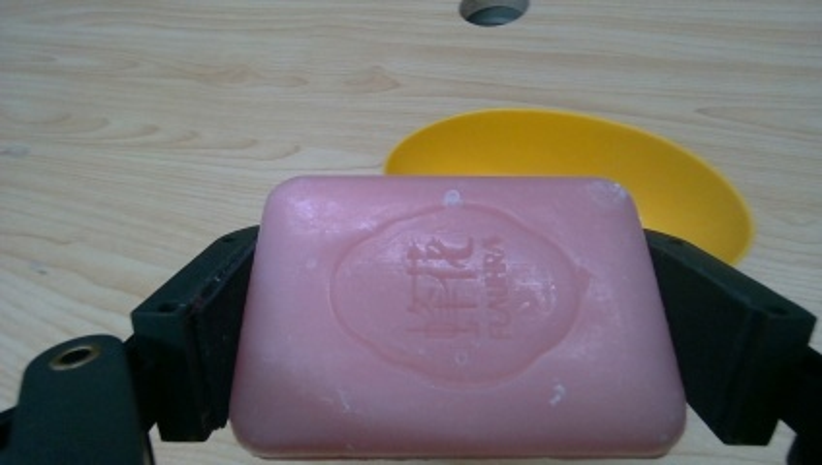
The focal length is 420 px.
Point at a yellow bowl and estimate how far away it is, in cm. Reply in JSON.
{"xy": [623, 163], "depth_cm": 16.4}
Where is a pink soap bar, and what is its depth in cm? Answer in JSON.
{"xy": [456, 316], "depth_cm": 7.1}
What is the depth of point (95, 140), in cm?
30.3
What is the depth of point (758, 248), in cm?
18.2
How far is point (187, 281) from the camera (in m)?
0.072
